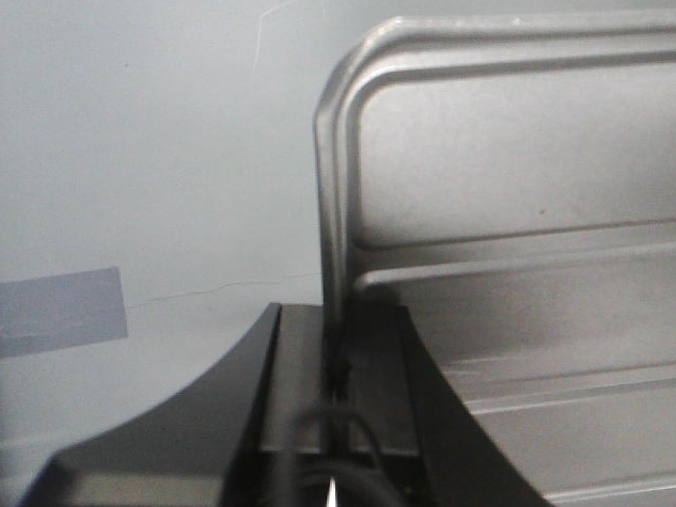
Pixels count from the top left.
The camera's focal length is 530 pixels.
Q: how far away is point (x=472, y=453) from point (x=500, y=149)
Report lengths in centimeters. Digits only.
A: 7.0
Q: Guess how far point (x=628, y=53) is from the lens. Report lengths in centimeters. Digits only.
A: 11.3
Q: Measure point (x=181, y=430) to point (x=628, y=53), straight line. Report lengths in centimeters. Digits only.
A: 11.5
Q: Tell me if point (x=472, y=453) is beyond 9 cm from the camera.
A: no
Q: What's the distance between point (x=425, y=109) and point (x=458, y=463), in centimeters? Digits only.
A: 7.0
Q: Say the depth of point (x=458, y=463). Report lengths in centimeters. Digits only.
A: 6.8
